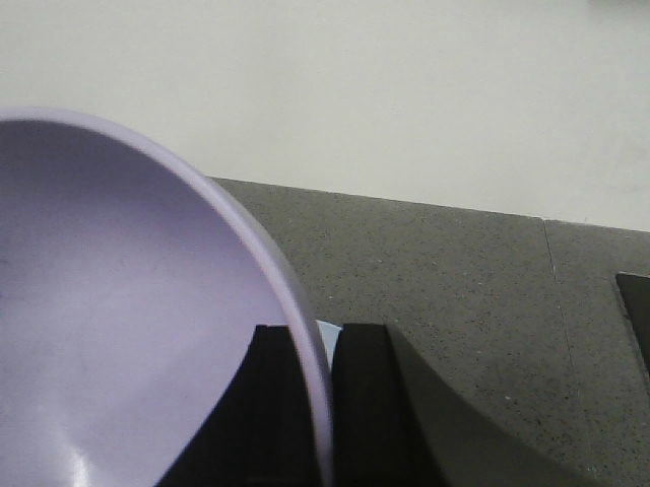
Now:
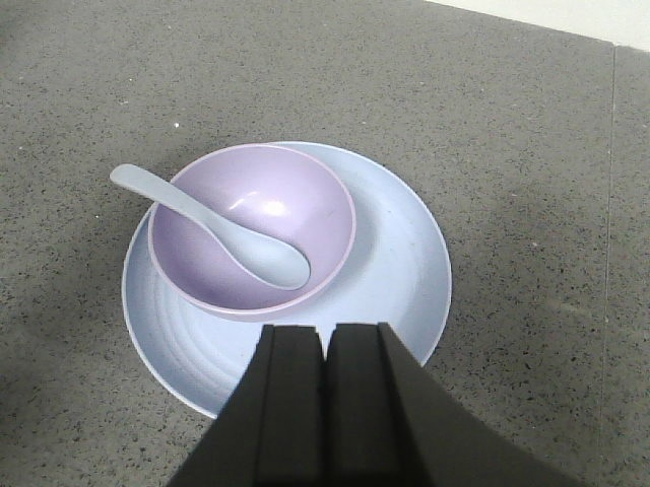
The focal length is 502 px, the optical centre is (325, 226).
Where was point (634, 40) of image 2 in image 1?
[558, 214]
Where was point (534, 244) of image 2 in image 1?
[507, 397]
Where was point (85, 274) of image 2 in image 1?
hidden
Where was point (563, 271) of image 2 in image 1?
[540, 422]
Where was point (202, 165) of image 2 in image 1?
hidden
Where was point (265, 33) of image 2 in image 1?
hidden
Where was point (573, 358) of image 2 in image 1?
out of view
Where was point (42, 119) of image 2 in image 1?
hidden
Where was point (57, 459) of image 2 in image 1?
out of view
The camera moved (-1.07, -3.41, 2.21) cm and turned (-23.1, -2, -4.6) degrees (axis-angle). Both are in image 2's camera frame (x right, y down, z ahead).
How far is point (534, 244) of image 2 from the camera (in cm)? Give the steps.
Same point in image 1: (507, 397)
Lens distortion: small
Corrected for the turn = (507, 397) rotated by (23.1, 2, 4.6) degrees = (511, 203)
Parallax in y = 203 - 244 = -41 px
Pixels from centre = 203 - 226 = -23 px
Depth = (focal length · move down - pixels from centre · move ahead) / parallax = (502 · (-3.41) - (-23) · 2.21) / (-41) = (-1711.82 - (-50.83)) / (-41) = -1660.99 / (-41) = 40.5 cm
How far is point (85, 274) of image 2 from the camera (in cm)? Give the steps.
Same point in image 1: hidden, so can't triangulate
Depth ≈ 36.8 cm
